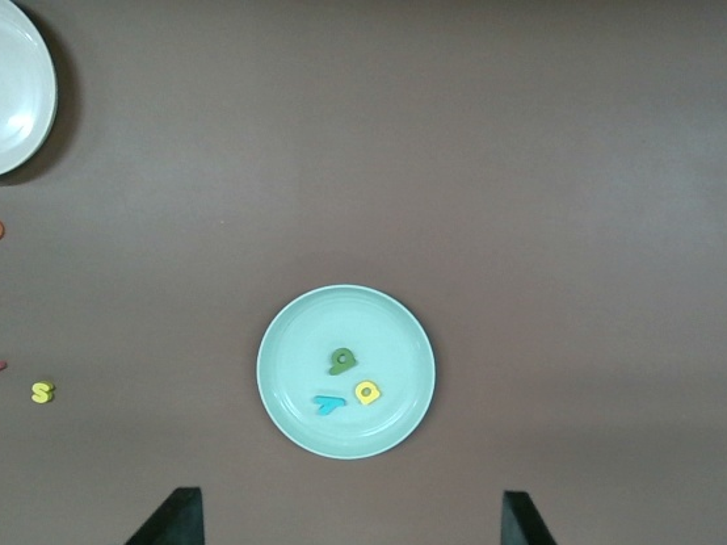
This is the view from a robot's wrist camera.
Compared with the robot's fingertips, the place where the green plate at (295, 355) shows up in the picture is higher.
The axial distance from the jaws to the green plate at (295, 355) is 41.8 centimeters.
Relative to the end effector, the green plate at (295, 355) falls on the left.
